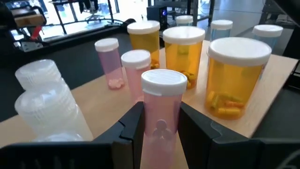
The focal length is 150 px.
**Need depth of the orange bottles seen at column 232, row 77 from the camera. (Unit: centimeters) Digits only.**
12.7

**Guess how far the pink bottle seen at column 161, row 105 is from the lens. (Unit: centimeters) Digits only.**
8.6

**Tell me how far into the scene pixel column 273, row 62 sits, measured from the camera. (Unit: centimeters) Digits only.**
23.5

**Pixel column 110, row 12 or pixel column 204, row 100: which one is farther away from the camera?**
pixel column 110, row 12

